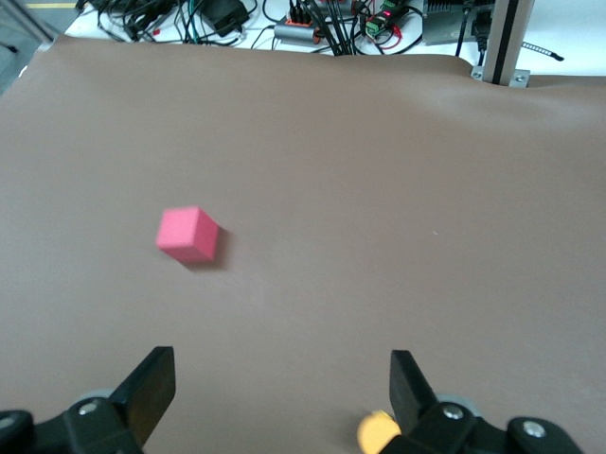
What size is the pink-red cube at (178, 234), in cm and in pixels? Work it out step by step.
Real span ~ 8.5 cm
Edges: (157, 234), (217, 234)
Span in the image = 217 - 157 = 60 px
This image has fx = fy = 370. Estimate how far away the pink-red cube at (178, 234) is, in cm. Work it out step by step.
Distance from the camera = focal length * real span / span in the image = 370 * 8.5 / 60 = 52.4 cm
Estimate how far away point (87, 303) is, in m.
0.582
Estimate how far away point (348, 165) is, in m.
0.556
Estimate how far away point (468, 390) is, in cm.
38.8
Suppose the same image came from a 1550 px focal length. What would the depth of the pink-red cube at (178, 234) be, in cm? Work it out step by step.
Distance from the camera = focal length * real span / span in the image = 1550 * 8.5 / 60 = 219.6 cm
